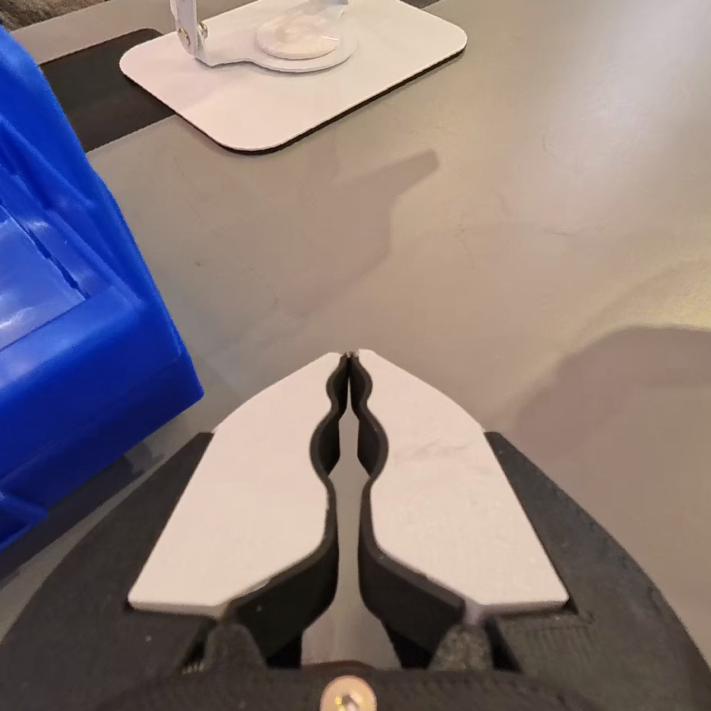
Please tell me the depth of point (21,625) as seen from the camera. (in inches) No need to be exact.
Around 2 in

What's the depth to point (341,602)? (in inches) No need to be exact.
Around 6 in

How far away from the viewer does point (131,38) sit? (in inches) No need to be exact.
Around 15 in

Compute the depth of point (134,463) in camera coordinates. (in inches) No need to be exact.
Around 7 in

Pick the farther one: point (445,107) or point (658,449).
Point (445,107)

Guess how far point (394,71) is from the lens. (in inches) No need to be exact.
Around 14 in

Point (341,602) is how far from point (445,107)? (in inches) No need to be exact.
Around 12 in

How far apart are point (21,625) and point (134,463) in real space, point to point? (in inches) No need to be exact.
Around 5 in

